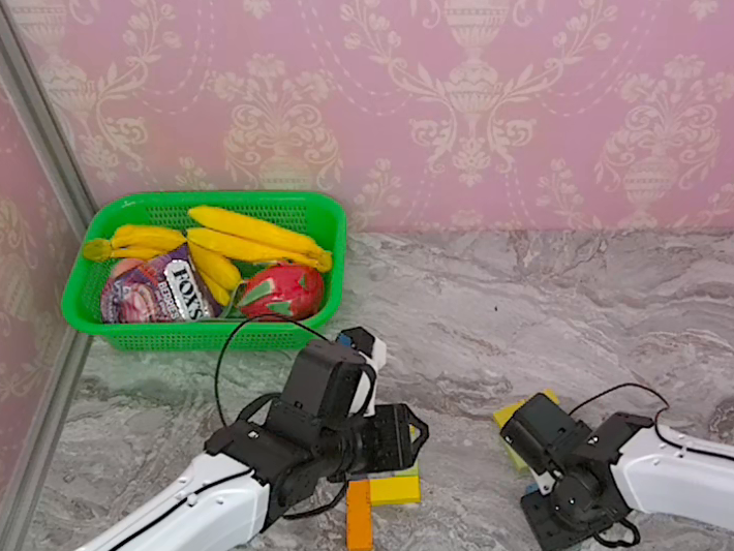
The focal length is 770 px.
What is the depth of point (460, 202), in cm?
120.4
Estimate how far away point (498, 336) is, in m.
1.112
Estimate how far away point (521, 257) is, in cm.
121.9
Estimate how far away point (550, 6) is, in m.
0.951
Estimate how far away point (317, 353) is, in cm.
66.7
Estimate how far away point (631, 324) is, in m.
1.129
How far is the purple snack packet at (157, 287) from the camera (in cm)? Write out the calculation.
Real span ≈ 13.9 cm
Edge pixels: (105, 294), (209, 280)
Span in the image = √((209 - 105)² + (294 - 280)²) = 105 px
Distance = focal length · real span / span in the image = 770 · 13.9 / 105 = 101.9 cm
